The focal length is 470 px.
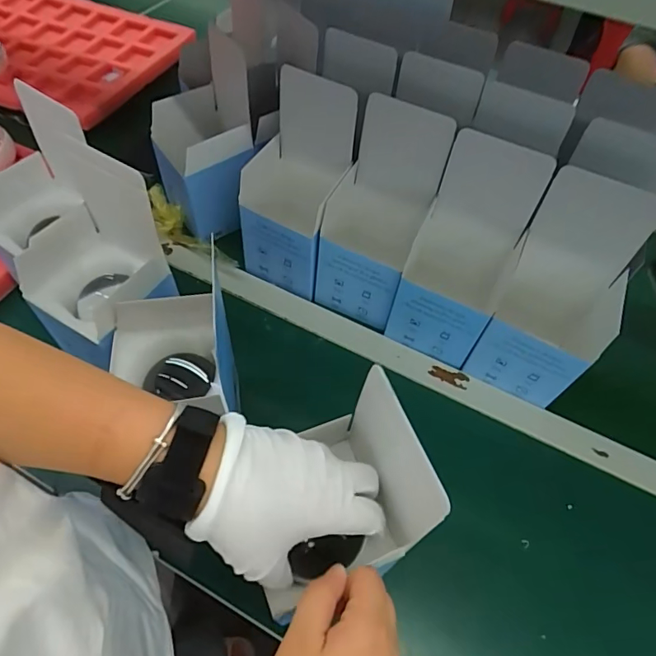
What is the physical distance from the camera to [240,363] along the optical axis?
601 millimetres

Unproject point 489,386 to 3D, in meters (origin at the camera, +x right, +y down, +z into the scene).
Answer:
(0.196, 0.070, 0.574)

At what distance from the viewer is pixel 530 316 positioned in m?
0.59

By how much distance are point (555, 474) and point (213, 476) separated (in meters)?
0.41

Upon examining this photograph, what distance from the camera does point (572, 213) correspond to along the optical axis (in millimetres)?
491

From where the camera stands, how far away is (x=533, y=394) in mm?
555

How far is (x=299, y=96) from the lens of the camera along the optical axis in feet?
1.74

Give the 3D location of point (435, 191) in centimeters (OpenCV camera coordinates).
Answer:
(12.4, -15.7, 54.6)

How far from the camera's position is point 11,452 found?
257 mm

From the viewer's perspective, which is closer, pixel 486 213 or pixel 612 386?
pixel 486 213

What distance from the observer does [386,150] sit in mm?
550

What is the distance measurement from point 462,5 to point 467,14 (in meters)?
0.01

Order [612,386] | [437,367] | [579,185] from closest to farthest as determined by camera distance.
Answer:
[579,185] → [437,367] → [612,386]

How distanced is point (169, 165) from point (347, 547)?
0.53 m

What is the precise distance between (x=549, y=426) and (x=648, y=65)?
809 mm

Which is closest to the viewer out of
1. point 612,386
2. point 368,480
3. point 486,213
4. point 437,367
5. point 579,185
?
point 368,480

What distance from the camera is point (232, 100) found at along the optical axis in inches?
25.39

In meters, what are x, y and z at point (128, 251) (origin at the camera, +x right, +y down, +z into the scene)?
(-0.213, -0.081, 0.505)

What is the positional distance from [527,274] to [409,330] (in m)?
0.15

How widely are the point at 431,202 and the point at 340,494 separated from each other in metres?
0.37

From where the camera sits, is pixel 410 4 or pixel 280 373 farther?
pixel 410 4

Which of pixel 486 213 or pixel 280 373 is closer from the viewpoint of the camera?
pixel 486 213

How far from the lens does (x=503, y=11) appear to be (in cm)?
60.2
